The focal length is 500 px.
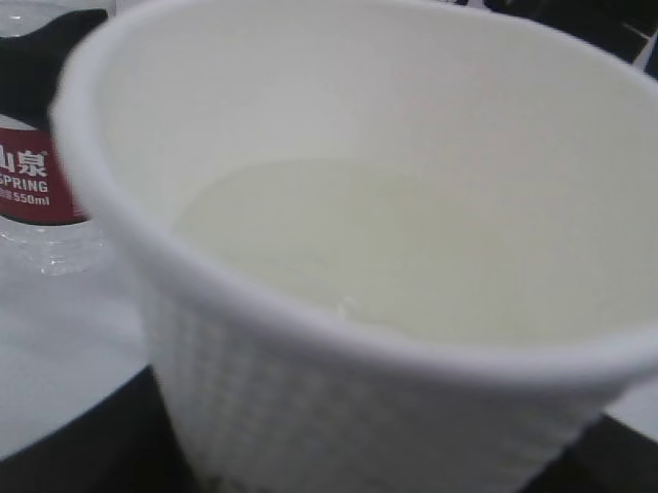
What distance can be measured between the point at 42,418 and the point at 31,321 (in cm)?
5.8

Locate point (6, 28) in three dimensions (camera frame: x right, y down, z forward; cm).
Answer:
(-13.8, -8.6, 21.7)

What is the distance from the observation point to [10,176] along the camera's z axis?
9.19 inches

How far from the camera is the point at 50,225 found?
25.7 cm

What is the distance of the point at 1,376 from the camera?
0.219 metres

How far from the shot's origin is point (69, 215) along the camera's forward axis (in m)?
0.255

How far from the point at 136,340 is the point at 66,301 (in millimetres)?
45

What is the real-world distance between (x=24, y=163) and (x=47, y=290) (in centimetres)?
7.2

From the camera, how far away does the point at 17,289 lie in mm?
262

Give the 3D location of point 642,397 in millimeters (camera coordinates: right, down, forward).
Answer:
(184, 99, 300)

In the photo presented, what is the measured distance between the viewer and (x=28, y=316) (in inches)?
9.81

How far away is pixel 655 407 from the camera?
0.973 feet

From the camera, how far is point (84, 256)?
0.281m

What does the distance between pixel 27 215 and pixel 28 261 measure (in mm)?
38

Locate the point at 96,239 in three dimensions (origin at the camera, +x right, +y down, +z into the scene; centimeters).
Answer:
(-12.8, 0.6, 27.9)

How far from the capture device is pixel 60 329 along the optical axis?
0.248 metres
